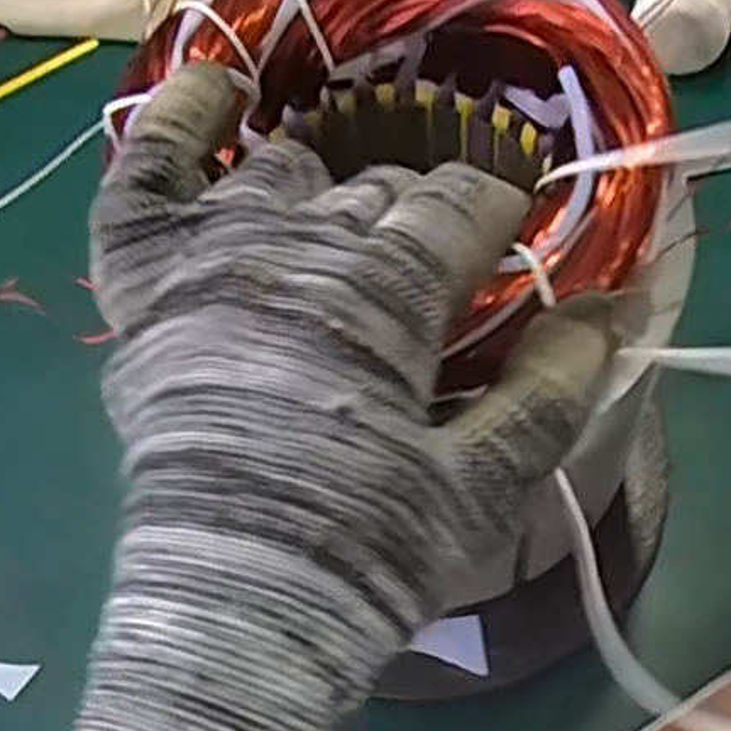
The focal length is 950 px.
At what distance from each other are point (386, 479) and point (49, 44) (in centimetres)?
44.8

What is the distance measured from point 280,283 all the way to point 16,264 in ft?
1.041

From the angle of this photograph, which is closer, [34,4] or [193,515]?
[193,515]

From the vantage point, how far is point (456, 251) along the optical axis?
188mm

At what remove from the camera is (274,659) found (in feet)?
0.537

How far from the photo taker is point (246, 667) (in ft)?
0.534

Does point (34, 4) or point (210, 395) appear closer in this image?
point (210, 395)

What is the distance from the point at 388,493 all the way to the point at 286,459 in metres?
0.019

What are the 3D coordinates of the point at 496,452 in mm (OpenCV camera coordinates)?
(26, 18, 186)

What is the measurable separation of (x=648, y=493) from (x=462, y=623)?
0.091 m

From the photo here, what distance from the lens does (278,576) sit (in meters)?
0.166

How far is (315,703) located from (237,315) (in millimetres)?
73

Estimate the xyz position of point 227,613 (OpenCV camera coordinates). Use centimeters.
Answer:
(-2.5, 4.4, 16.5)

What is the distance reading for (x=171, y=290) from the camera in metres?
0.197

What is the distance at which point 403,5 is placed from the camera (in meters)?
0.271

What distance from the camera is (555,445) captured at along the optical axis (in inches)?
7.62

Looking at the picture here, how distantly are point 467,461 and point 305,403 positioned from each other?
3.5 centimetres

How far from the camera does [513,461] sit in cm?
18.7

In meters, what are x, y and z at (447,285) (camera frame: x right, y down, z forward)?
(0.016, -0.014, 0.184)

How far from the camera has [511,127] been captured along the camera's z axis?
0.933 feet
